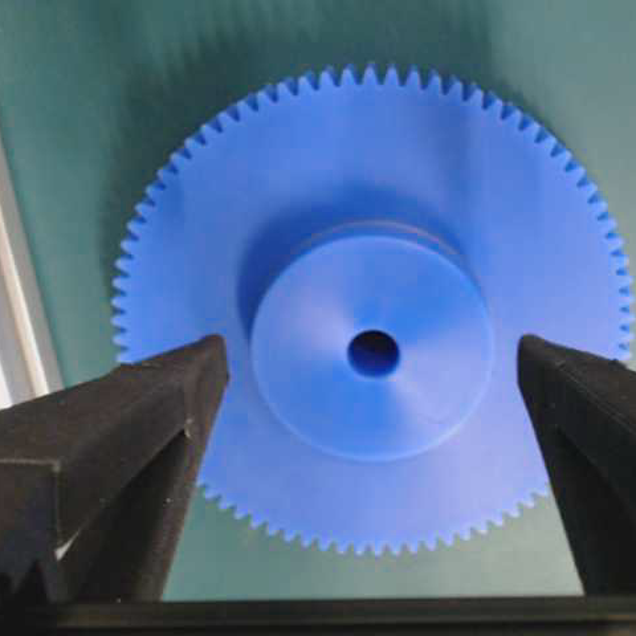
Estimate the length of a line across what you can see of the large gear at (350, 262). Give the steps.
Physical span ≈ 13.1 cm
Edge pixels: (246, 99), (512, 517)
Apparent span = √((512 - 246)² + (517 - 99)²) = 495 px
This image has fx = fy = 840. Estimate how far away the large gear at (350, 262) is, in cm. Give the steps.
Depth = focal length × physical span / apparent span = 840 × 13.1 / 495 = 22.2 cm
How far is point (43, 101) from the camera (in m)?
0.21
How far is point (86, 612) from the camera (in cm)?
9.1
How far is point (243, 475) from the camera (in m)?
0.23
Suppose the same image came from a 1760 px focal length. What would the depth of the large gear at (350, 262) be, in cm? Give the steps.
Depth = focal length × physical span / apparent span = 1760 × 13.1 / 495 = 46.6 cm
